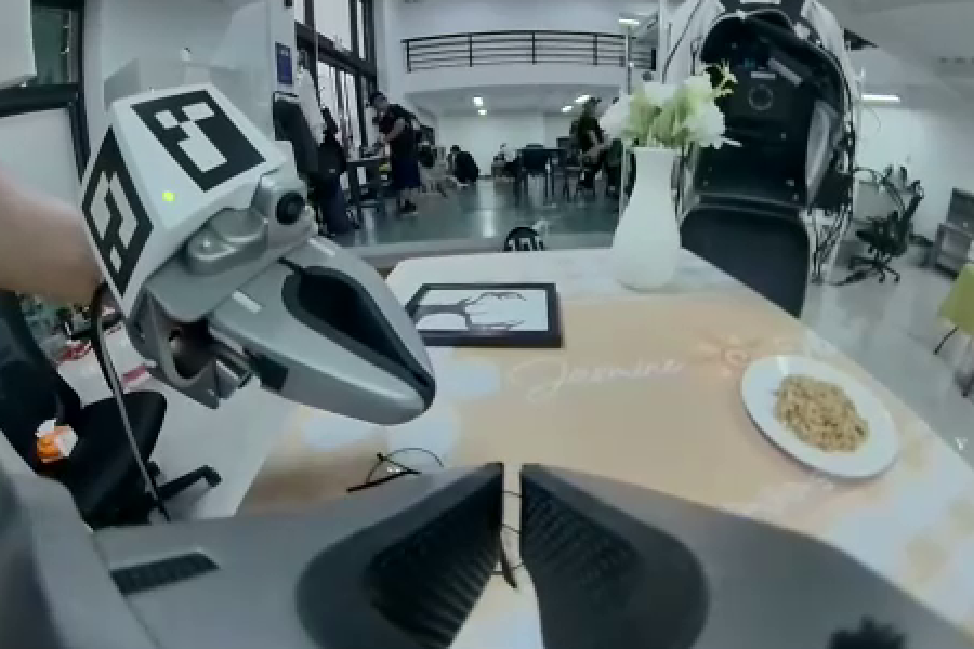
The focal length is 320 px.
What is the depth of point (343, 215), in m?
2.996
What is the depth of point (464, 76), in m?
4.188
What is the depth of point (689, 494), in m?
0.181
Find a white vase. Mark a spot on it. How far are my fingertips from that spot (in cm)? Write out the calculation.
Where the fingertips would meet: at (496, 455), depth ≈ 10.7 cm
White vase: at (646, 249), depth ≈ 44.3 cm
Ahead = object depth - fingertip depth = 44.3 - 10.7 = 33.6 cm
Right of the fingertips ≈ 19.2 cm
Down from the fingertips ≈ -12.8 cm
Total distance = √(ahead² + right² + down²) = √(33.6² + 19.2² + (-12.8)²) = 40.8 cm
